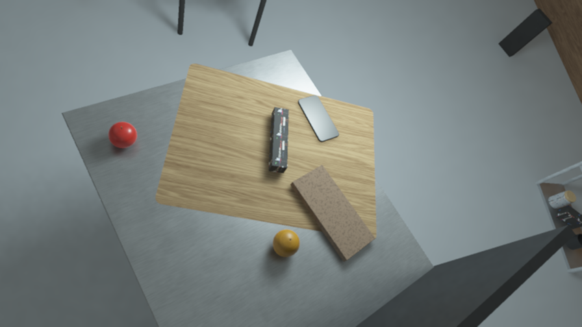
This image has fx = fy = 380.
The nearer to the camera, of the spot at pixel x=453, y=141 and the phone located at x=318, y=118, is the phone located at x=318, y=118.
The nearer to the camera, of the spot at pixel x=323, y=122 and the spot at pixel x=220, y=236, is the spot at pixel x=220, y=236.
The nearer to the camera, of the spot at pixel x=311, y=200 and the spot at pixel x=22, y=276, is the spot at pixel x=311, y=200.
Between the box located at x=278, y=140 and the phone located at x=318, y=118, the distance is 17.9 centimeters.
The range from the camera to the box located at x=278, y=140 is 105.4 centimeters.
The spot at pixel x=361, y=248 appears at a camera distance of 100.7 centimeters.
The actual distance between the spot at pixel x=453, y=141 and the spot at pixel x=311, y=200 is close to 157.9 centimeters.
